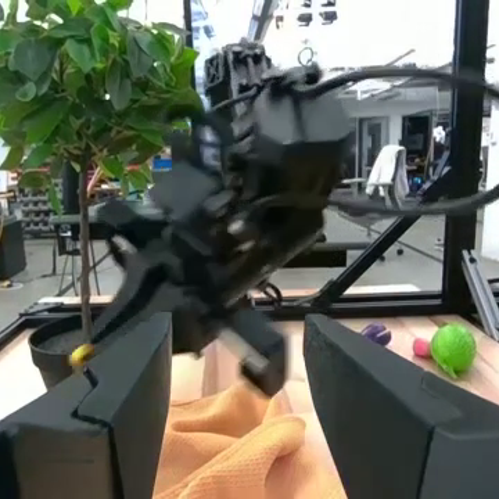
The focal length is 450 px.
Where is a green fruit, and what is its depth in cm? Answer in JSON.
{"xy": [453, 347], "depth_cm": 56.1}
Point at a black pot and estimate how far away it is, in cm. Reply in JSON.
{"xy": [65, 338], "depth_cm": 52.2}
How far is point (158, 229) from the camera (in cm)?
30.9
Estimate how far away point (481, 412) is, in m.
0.060
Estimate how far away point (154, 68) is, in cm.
40.1
